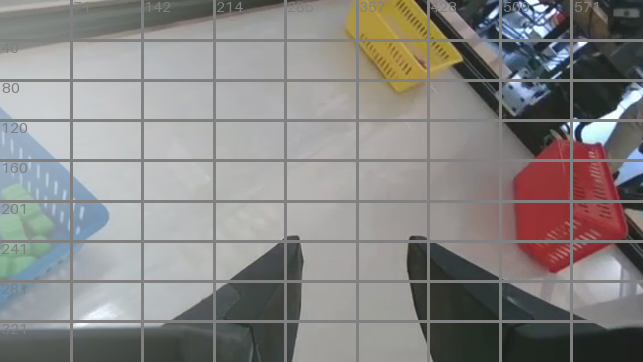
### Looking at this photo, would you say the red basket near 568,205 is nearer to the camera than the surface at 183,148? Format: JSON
{"answer": false}

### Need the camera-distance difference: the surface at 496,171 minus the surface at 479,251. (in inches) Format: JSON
{"answer_in": 4.4}

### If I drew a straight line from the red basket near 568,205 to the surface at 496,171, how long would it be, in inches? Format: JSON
{"answer_in": 5.6}

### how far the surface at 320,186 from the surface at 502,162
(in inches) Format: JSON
{"answer_in": 13.8}

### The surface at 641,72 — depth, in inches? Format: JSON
{"answer_in": 18.9}

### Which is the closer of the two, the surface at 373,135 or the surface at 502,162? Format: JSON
{"answer": "surface at 373,135"}

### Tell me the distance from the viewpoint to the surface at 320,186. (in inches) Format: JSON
{"answer_in": 14.6}

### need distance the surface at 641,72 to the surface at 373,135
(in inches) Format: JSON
{"answer_in": 14.5}

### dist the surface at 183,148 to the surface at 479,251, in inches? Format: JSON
{"answer_in": 13.9}

